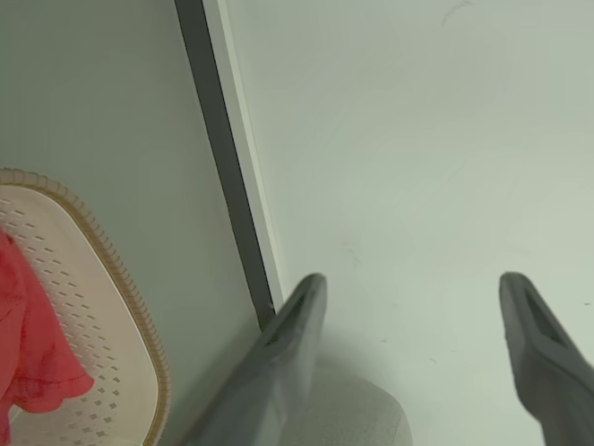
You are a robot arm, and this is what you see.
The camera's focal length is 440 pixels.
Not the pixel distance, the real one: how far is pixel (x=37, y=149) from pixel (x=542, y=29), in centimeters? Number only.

50.6

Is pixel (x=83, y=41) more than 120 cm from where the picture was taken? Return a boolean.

false

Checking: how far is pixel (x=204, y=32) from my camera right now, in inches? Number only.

23.1

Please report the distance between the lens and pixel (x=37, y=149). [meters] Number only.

0.469

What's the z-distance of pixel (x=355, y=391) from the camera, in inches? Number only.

24.2

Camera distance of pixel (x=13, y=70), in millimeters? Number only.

440

